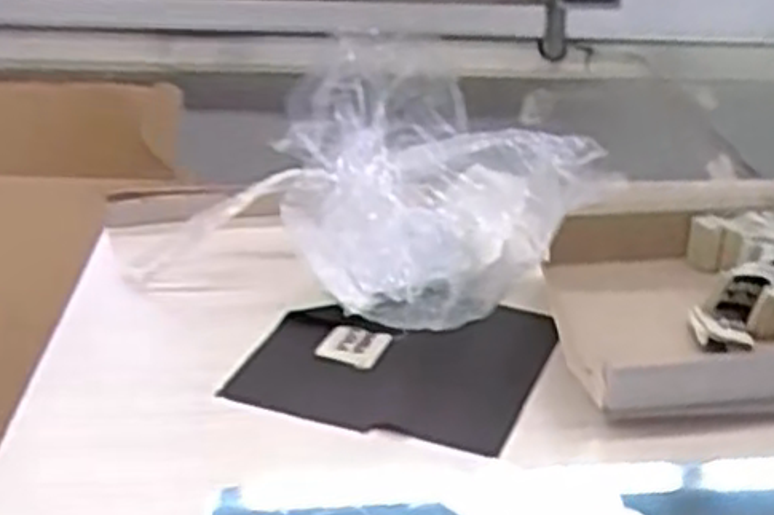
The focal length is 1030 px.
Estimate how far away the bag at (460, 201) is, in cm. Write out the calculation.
Edge pixels: (286, 123), (548, 257)
True size ~ 19.3 cm
Size in pixels = sqrt((548 - 286)**2 + (257 - 123)**2) = 294 px
Depth = focal length * true size / size in pixels = 1030 * 19.3 / 294 = 67.6 cm
